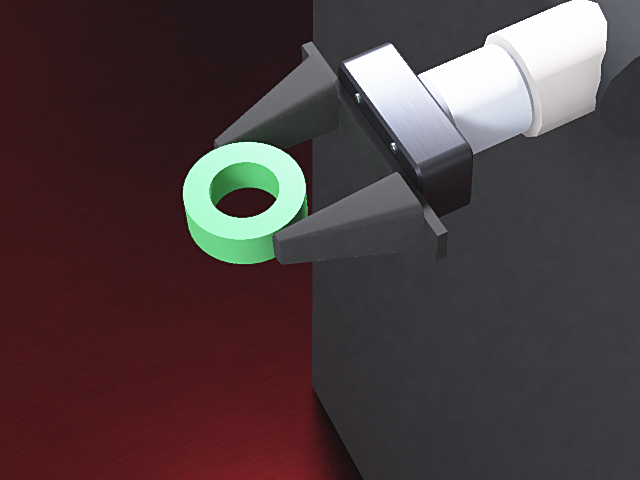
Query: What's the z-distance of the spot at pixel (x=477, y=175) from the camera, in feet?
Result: 4.0 feet.
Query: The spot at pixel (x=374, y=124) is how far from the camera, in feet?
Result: 2.5 feet.
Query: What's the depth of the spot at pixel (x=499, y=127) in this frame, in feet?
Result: 2.5 feet.
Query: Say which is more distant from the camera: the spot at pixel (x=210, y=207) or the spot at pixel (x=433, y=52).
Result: The spot at pixel (x=433, y=52).
